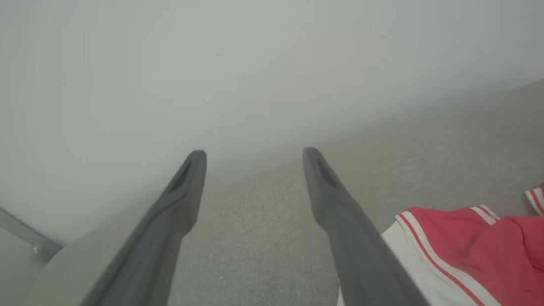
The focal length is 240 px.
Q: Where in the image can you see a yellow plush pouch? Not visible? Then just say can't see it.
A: can't see it
